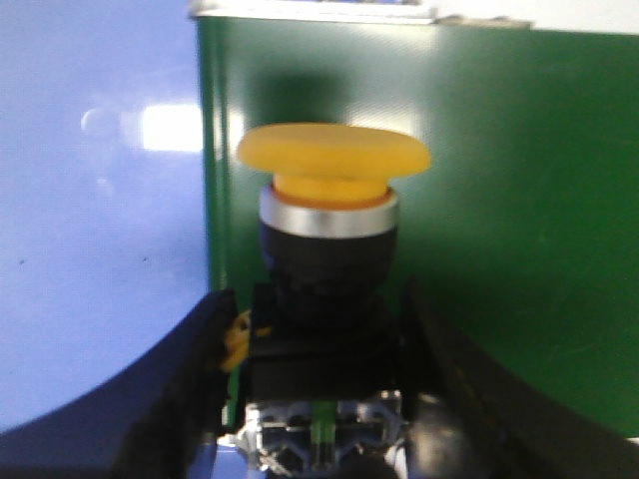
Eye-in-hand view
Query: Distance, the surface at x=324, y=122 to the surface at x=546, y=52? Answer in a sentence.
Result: The estimated distance from the surface at x=546, y=52 to the surface at x=324, y=122 is 0.077 meters.
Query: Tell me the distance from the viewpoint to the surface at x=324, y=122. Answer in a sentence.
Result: From the viewpoint of this photo, the surface at x=324, y=122 is 0.166 meters away.
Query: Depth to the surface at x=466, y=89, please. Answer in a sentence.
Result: The distance between the lens and the surface at x=466, y=89 is 0.165 meters.
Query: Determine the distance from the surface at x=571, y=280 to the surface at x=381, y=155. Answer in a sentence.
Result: The surface at x=571, y=280 and the surface at x=381, y=155 sit about 0.115 meters from each other.
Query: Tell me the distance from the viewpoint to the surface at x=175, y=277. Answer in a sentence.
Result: The z-distance from the camera to the surface at x=175, y=277 is 0.195 meters.
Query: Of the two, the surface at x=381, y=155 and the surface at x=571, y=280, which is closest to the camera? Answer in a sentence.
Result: Looking at the surface at x=381, y=155 and the surface at x=571, y=280, what sits nearer the lens is the surface at x=381, y=155.
